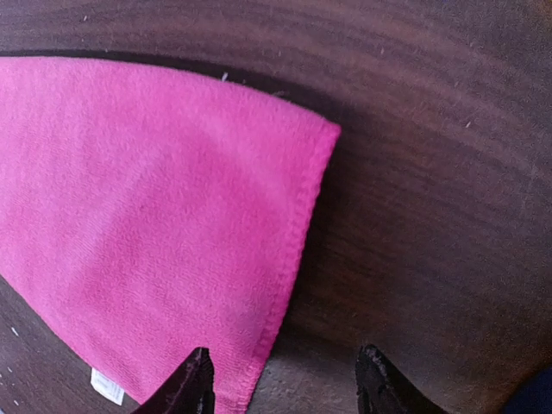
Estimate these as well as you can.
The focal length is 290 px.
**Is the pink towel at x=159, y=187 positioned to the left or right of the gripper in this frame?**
Left.

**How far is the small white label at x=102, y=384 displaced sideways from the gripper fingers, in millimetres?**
Left 96 mm.

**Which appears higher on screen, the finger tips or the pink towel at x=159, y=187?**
The pink towel at x=159, y=187.

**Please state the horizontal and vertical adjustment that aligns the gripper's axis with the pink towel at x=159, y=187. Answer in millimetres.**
Left 46 mm / up 52 mm.

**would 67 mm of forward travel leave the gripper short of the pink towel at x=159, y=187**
No.

